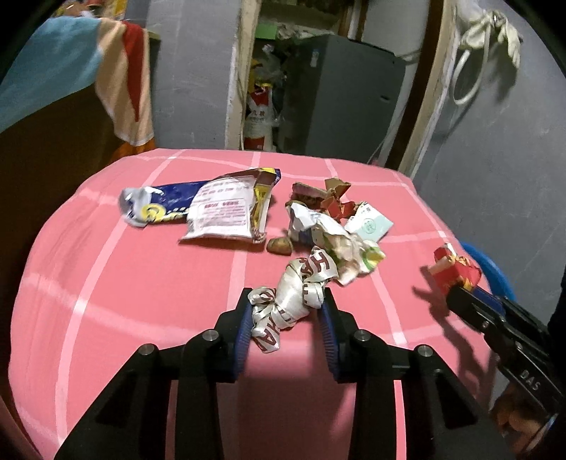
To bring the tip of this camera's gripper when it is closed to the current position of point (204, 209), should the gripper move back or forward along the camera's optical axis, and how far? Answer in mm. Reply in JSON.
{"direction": "forward", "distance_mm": 28}

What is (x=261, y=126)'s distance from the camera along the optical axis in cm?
138.3

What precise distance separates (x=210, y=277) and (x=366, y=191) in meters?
0.214

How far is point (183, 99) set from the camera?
46.4 cm

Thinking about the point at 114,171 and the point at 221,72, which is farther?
the point at 221,72

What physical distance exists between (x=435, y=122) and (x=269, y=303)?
0.940 m

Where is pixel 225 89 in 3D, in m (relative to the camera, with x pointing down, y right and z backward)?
(-0.409, -0.162, -0.480)

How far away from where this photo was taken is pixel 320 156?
1085 mm

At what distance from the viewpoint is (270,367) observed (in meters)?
0.099

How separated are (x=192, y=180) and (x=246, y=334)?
0.573 feet

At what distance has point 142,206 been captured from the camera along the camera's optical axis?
149 millimetres

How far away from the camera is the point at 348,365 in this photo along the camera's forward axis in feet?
0.206

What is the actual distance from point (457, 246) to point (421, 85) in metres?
0.823

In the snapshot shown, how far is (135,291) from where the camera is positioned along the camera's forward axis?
0.113 m

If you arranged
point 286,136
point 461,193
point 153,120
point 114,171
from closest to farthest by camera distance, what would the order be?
1. point 114,171
2. point 153,120
3. point 461,193
4. point 286,136

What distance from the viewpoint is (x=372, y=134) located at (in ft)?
3.403

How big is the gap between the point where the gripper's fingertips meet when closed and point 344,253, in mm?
46

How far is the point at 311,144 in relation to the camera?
1.022m

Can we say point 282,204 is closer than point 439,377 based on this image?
No

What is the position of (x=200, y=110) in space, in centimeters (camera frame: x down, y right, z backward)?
(-36.0, -23.8, -50.4)

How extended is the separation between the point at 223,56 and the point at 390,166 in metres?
0.819

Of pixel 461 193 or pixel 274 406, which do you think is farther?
pixel 461 193

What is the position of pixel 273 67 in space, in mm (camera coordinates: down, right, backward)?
(-1184, -76, -1156)

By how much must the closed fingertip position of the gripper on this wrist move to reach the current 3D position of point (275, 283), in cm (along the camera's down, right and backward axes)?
(-0.5, -0.6, -1.3)

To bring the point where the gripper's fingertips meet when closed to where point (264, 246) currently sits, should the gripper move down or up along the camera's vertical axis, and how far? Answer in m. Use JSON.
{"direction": "up", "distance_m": 0.028}

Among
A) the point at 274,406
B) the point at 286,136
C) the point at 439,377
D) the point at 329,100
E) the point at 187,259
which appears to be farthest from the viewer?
the point at 286,136

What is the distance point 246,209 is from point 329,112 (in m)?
0.979
